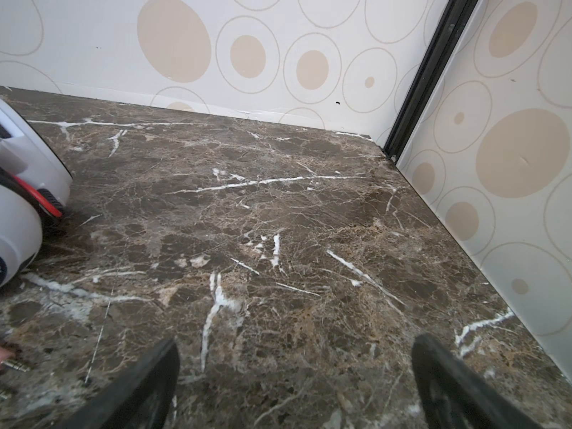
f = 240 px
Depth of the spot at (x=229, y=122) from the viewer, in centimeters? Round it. Maybe 43 cm.
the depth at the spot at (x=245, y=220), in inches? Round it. Looks like 10 in.
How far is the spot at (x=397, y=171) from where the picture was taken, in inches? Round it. Approximately 16 in.
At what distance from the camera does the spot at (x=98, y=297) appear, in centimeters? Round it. Estimated at 18 cm.
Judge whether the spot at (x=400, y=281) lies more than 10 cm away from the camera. yes
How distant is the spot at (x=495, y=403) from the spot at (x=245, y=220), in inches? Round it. Best guess: 9 in.
